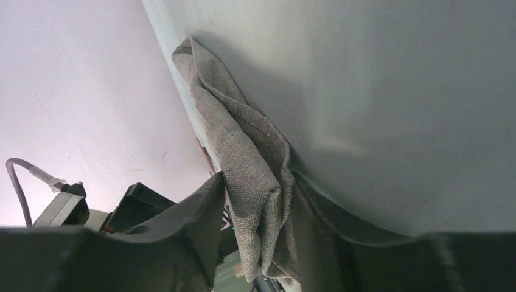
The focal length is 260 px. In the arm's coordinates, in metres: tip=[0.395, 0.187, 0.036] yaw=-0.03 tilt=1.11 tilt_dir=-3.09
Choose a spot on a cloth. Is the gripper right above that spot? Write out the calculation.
Cloth: at (249, 146)
Where the gripper would land: (273, 168)
Offset right in the image: about -0.009 m
Offset up in the image: about 0.019 m
Image right, in the arm's axes = (cos(yaw), sin(yaw)) = (cos(-0.03), sin(-0.03)) = (1.000, -0.030)
Image up, in the arm's axes = (-sin(yaw), cos(yaw)) = (0.030, 1.000)
Move = offset right * image right + offset up * image up = -0.009 * (1.000, -0.030) + 0.019 * (0.030, 1.000) = (-0.008, 0.019) m
New position = tip + move = (0.395, 0.187) + (-0.008, 0.019) = (0.387, 0.206) m
Length of the move = sqrt((-0.008)^2 + 0.019^2) = 0.021 m
Lined up (within 0.02 m)? 0.021 >= 0.02, so no
